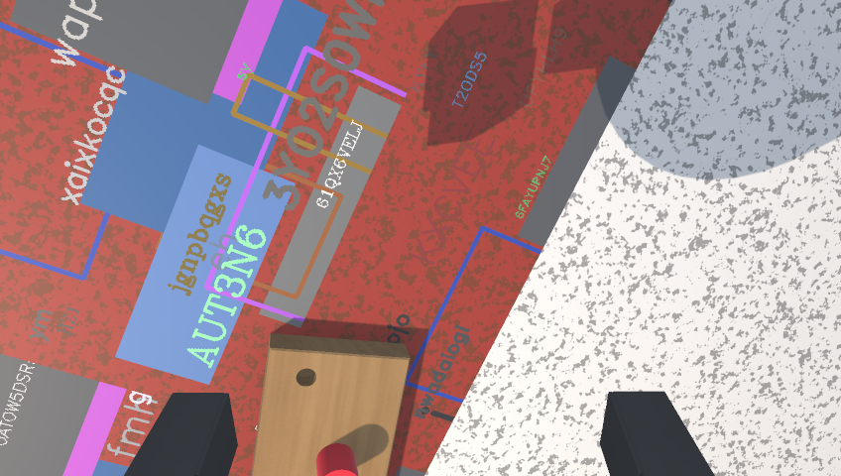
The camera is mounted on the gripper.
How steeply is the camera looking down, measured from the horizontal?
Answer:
69 deg.
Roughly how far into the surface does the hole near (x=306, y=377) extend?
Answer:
0.6 cm.
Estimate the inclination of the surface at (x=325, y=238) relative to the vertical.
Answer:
90 deg.
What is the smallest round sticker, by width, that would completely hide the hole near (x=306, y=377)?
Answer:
0.6 cm.
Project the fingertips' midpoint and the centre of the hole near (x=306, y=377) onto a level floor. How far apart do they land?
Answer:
3.8 cm.
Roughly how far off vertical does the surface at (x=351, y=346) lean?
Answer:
0 deg.
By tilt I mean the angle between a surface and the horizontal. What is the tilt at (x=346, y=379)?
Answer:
0 deg.
